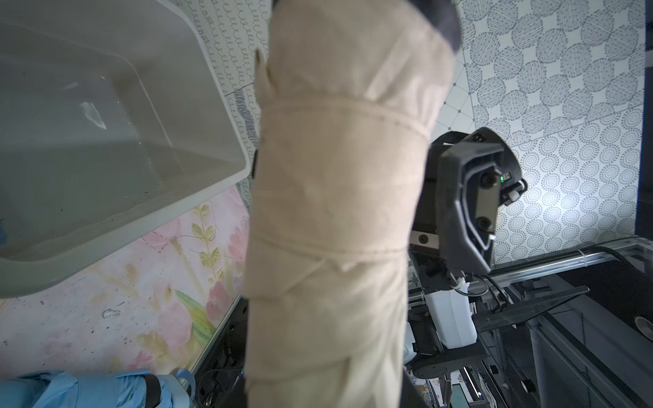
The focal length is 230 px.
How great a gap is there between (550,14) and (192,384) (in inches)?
30.59

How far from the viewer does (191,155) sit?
34.8 centimetres

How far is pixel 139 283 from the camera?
296 mm

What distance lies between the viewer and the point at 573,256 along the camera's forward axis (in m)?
0.607

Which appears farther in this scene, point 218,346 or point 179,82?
point 218,346

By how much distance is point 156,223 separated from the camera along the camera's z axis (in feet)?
0.592

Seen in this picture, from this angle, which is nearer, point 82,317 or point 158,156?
point 82,317

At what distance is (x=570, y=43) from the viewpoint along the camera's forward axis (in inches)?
19.20

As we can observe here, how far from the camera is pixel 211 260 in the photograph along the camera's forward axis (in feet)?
1.412

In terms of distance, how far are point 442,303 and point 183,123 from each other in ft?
1.412

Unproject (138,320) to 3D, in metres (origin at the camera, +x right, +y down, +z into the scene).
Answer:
(-0.225, 0.140, 0.282)

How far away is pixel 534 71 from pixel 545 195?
285 millimetres

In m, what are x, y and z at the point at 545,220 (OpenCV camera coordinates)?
(0.589, 0.053, 0.603)

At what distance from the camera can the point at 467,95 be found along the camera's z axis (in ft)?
1.756

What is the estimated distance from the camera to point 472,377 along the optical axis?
22.75 inches

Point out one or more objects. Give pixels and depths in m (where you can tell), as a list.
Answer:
- white storage box [223, 109]: 0.324 m
- folded beige umbrella [336, 211]

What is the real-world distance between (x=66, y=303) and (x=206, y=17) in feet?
2.003

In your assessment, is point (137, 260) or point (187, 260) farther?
point (187, 260)
